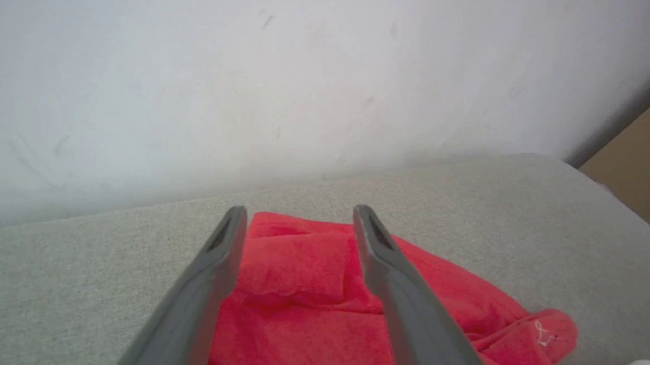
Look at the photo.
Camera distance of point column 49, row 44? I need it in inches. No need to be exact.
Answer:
8 inches.
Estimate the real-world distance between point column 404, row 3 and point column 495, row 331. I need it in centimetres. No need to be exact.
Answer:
31 centimetres.
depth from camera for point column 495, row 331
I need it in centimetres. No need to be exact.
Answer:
21 centimetres.
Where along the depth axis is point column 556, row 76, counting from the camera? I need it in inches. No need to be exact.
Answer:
18 inches.
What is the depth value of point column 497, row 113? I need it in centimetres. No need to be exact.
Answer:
47 centimetres.
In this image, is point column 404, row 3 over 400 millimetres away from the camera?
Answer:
No.
